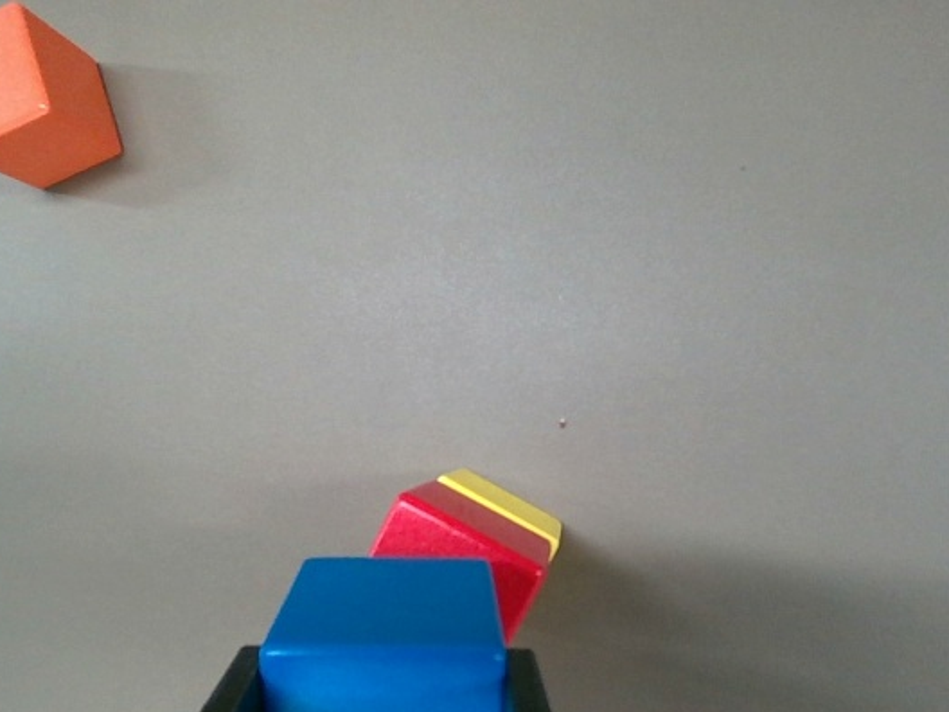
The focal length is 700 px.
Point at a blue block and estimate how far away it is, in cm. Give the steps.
Position in the image: (383, 649)
Edges: (265, 703), (504, 703)
Size in pixels = 504 − 265 = 239 px
Physical size ≈ 4.7 cm
Distance = focal length × physical size / size in pixels = 700 × 4.7 / 239 = 13.8 cm
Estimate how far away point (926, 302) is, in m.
0.264
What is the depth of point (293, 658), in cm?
13.3
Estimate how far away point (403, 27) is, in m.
0.302
